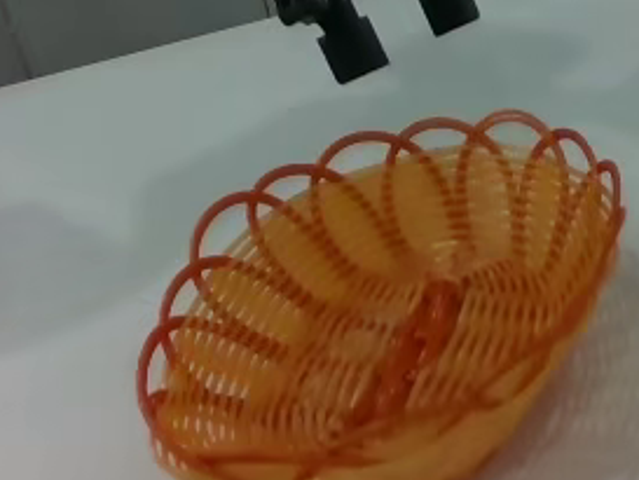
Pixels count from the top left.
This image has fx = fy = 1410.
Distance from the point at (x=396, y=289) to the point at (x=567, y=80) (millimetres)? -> 192 millimetres
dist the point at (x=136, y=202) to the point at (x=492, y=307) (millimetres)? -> 203 millimetres
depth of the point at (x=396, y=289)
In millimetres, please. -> 495 millimetres
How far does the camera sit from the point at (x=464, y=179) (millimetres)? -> 504 millimetres
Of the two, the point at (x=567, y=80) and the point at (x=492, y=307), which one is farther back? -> The point at (x=567, y=80)
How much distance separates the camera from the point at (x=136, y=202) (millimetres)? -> 614 millimetres
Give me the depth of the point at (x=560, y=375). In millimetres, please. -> 451 millimetres
